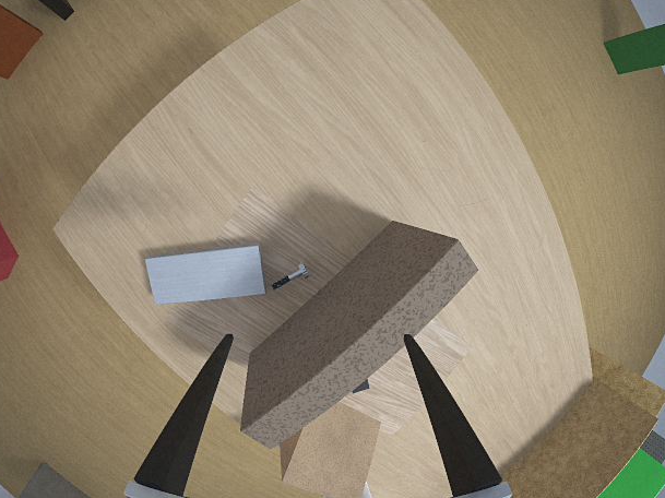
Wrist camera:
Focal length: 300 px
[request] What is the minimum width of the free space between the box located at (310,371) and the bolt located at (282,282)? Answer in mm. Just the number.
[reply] 24
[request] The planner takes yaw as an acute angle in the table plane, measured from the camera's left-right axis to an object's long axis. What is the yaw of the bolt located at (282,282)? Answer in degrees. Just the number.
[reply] 27
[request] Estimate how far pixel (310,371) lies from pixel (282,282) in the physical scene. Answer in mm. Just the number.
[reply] 130
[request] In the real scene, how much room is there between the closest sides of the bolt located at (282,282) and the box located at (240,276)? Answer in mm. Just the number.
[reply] 6
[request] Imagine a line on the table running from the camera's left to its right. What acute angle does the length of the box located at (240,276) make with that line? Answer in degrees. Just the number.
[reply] 5
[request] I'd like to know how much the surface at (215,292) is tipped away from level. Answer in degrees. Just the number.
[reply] 0
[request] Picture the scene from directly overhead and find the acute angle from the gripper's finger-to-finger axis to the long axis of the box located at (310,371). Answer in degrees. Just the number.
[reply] 43
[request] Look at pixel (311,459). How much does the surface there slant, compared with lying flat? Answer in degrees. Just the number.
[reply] 51
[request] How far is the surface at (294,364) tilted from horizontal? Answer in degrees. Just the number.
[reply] 90
